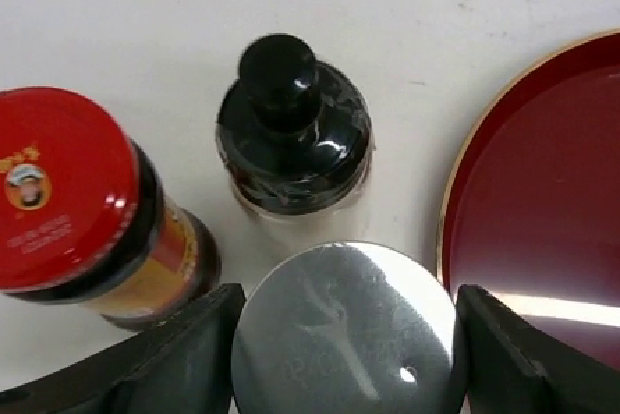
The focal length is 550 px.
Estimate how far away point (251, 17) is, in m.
0.34
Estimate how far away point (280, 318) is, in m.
0.12
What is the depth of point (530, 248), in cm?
30.0
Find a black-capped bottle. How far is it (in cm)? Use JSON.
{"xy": [296, 142], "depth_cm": 18.8}
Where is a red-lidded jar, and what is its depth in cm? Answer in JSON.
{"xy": [57, 215], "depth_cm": 16.0}
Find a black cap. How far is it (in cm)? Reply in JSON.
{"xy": [276, 69], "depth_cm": 16.6}
